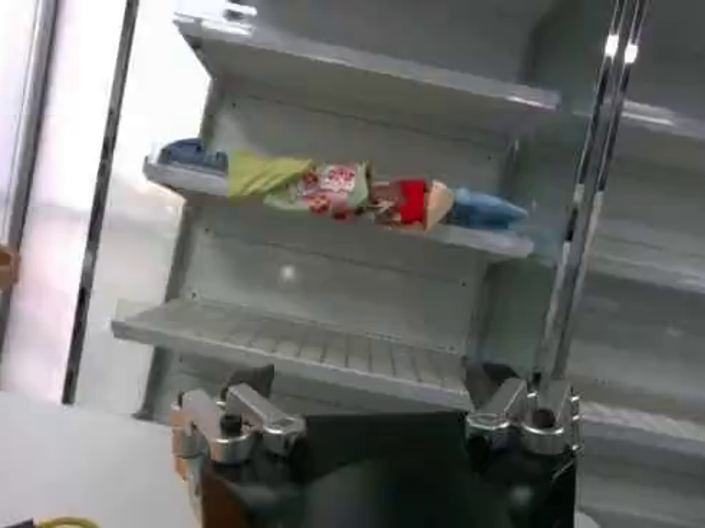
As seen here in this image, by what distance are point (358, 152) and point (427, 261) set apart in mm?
384

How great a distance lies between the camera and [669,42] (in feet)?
3.350

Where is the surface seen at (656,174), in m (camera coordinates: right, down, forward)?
(0.744, -0.219, 1.144)

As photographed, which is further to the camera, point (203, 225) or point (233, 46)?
point (203, 225)

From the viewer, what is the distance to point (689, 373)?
1.279 metres

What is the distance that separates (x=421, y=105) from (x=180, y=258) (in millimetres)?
818

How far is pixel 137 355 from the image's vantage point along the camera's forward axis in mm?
1278

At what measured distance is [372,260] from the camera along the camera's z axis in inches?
55.70

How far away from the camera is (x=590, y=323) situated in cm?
125.1

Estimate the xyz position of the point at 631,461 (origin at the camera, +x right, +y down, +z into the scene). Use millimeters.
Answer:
(766, 542, 1271)

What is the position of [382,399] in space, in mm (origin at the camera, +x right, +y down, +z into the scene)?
(89, 398, 1388)

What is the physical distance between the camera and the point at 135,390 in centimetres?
132.5

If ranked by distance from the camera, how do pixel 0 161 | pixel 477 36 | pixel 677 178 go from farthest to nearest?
pixel 0 161 > pixel 477 36 > pixel 677 178

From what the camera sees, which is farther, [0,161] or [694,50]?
[0,161]

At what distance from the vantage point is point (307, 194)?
3.400 ft

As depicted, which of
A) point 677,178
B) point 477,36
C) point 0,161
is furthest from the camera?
point 0,161

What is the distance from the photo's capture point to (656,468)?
1285 mm

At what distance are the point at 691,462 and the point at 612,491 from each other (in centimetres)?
24.2

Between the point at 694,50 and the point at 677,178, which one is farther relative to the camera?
the point at 677,178

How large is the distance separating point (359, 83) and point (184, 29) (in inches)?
16.52

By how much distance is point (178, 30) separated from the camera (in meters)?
1.186

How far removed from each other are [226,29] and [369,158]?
1.734 ft

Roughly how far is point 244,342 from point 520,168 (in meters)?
0.856
